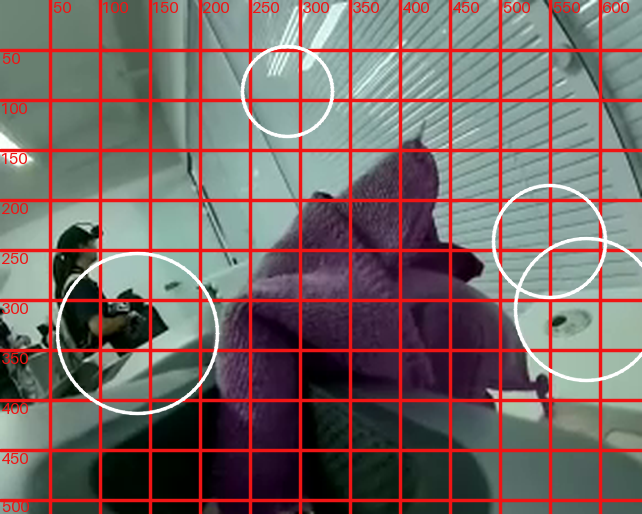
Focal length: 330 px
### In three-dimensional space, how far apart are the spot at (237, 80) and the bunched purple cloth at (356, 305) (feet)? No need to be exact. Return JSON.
{"result_ft": 5}

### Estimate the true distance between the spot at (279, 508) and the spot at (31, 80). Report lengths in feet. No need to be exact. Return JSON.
{"result_ft": 13}

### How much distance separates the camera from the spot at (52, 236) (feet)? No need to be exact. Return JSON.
{"result_ft": 12}

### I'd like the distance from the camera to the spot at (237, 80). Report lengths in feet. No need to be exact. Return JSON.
{"result_ft": 4}

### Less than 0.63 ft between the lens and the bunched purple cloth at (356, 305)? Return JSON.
{"result": true}

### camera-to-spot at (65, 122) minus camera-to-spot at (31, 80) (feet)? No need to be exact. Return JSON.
{"result_ft": 3}

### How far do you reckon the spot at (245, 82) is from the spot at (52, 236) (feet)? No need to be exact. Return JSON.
{"result_ft": 13}

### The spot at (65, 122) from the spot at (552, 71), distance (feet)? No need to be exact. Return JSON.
{"result_ft": 16}

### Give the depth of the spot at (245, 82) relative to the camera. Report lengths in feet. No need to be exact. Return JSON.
{"result_ft": 4}

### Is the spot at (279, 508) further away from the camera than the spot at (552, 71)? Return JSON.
{"result": false}

